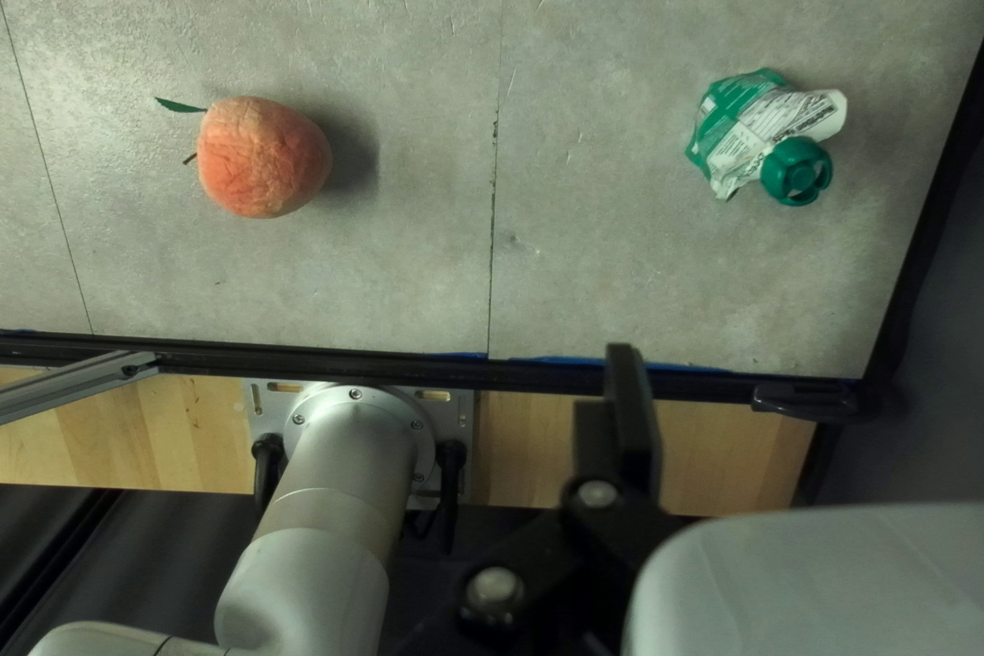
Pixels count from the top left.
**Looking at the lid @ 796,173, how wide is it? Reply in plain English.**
About 3.0 cm.

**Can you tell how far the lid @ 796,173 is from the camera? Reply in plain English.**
Depth: 32.4 cm.

